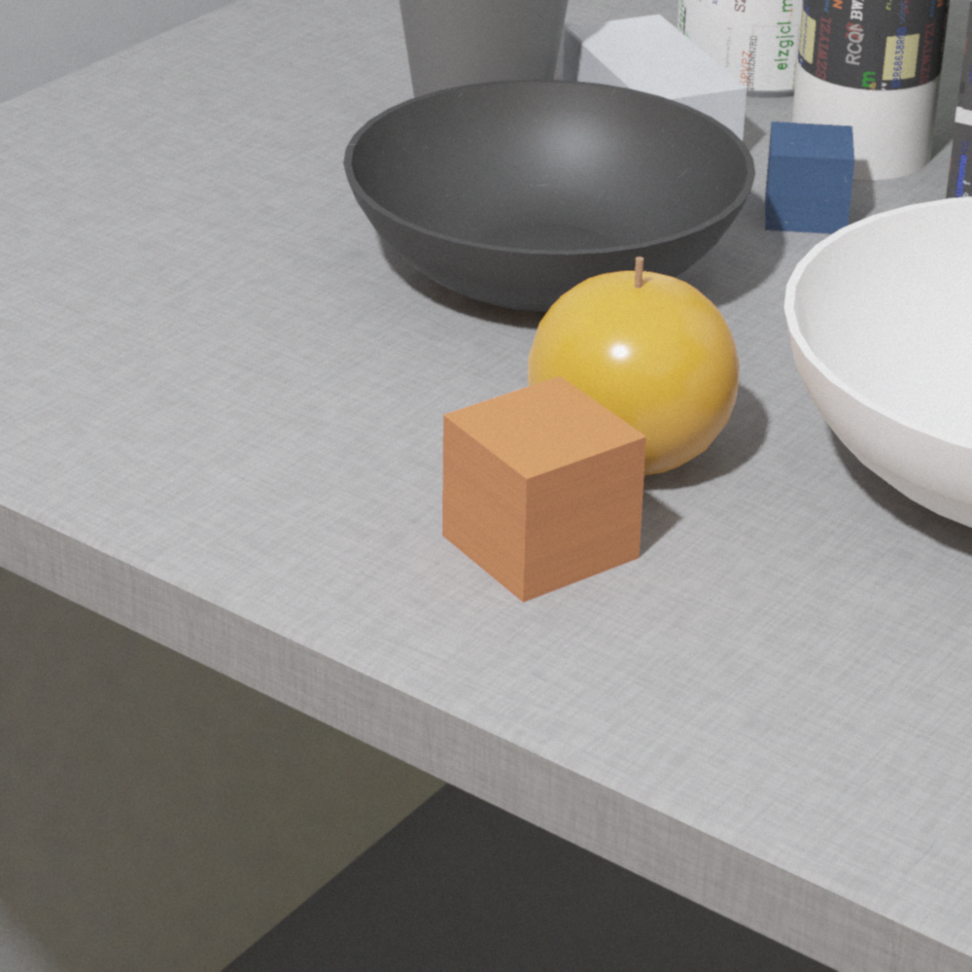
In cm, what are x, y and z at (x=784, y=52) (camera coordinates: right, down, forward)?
(13.1, -19.1, 110.9)

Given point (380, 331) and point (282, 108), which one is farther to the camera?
point (282, 108)

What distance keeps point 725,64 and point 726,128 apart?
0.465 ft

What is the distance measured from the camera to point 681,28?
113.2 centimetres

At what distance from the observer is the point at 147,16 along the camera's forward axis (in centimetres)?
132.2

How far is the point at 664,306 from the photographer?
0.820 metres

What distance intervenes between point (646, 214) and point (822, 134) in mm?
80

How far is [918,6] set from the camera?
1015mm

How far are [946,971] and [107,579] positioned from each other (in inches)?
11.93

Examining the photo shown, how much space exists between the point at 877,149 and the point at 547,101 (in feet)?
0.461

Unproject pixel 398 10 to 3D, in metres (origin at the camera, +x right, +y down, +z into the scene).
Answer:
(-0.042, -0.227, 1.204)

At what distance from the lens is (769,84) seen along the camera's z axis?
3.661 feet

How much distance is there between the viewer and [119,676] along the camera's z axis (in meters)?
1.494

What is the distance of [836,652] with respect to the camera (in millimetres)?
767

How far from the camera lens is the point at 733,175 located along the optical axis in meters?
0.967

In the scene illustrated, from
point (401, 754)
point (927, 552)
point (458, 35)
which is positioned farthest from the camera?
point (458, 35)

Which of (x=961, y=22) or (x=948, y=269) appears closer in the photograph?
(x=948, y=269)
